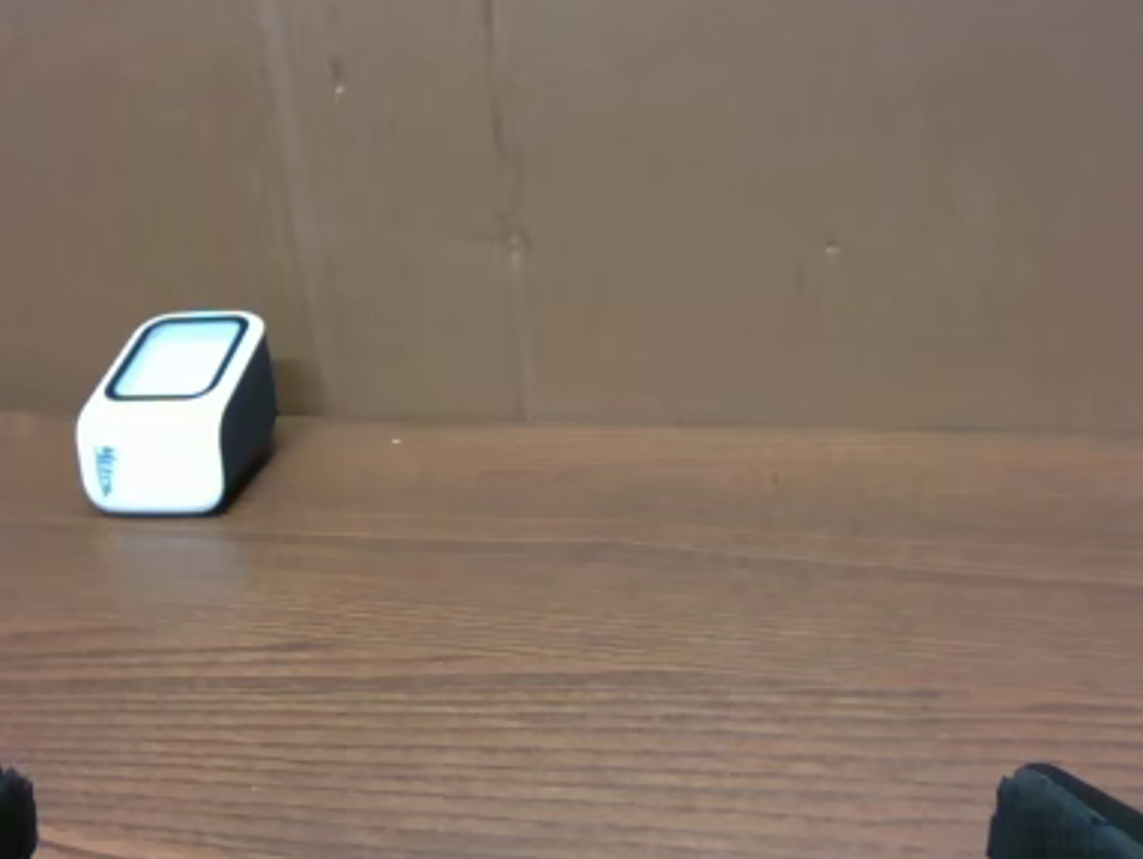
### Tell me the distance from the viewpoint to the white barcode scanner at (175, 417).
Roughly 54.9 cm from the viewpoint.

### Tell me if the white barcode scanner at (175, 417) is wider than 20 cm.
Nope

